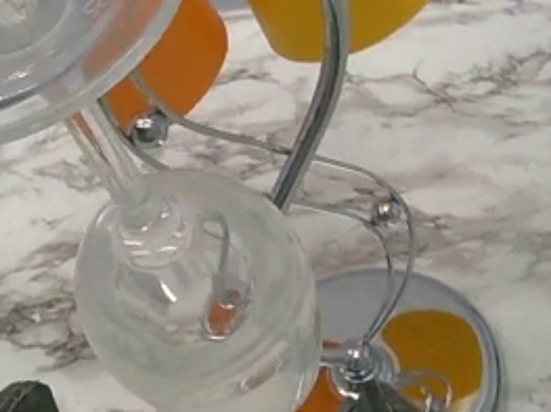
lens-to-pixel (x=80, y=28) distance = 13.9 centimeters
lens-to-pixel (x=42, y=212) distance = 62.8 centimeters
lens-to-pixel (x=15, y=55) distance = 14.1 centimeters
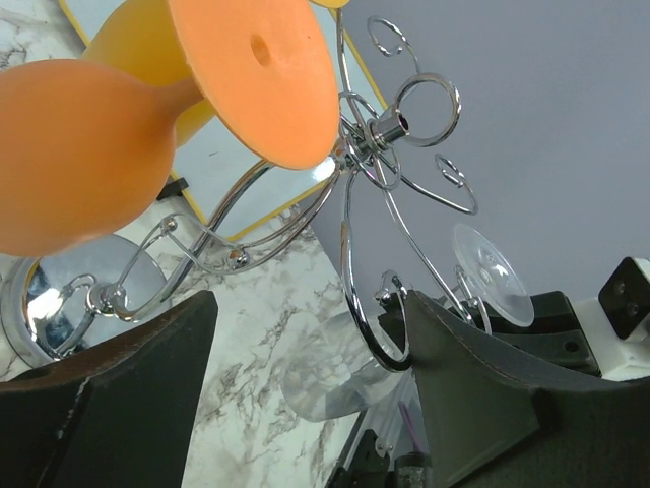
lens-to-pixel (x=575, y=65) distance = 51.4 centimeters
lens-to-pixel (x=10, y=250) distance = 18.4 centimeters
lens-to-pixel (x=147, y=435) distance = 9.3 centimeters
